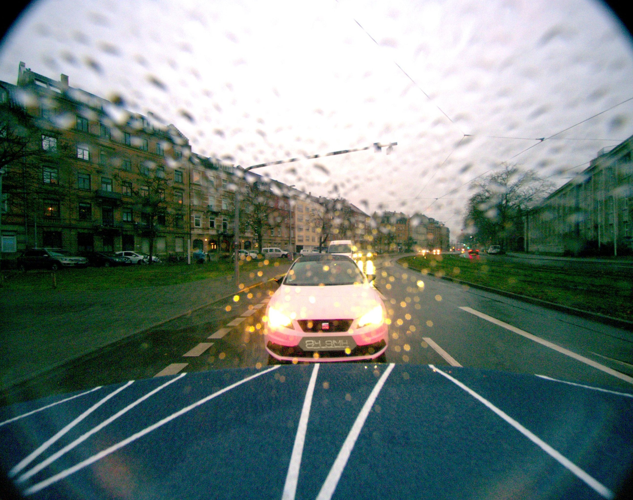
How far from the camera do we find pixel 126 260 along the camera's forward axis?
1897cm

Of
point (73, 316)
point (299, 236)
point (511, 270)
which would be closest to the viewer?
point (73, 316)

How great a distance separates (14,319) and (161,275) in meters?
9.25

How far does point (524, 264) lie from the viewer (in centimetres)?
1753

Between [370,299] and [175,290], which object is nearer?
[370,299]

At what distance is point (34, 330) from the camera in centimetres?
462

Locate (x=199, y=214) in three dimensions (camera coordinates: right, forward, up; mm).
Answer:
(-19848, 37464, 6341)

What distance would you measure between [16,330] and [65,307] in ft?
6.74

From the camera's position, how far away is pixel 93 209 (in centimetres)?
2681

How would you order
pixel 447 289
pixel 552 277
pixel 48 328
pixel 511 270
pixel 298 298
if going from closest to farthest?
pixel 298 298, pixel 48 328, pixel 447 289, pixel 552 277, pixel 511 270

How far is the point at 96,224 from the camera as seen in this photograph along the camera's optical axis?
88.4 ft

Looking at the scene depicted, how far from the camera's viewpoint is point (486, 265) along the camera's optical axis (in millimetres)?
17629

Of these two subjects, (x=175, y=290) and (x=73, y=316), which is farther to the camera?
(x=175, y=290)

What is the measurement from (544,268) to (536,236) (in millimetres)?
63887

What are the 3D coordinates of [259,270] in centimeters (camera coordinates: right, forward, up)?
(-467, 1791, -142)

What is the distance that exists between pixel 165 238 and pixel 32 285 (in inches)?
997

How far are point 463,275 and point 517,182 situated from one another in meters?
40.6

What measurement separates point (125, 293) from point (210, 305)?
417cm

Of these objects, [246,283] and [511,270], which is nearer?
[246,283]

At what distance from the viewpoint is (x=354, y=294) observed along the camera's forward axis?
361cm

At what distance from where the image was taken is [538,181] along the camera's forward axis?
40.2m

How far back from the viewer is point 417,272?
14634mm

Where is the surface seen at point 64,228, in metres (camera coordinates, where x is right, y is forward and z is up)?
(-28.33, 24.89, 2.68)
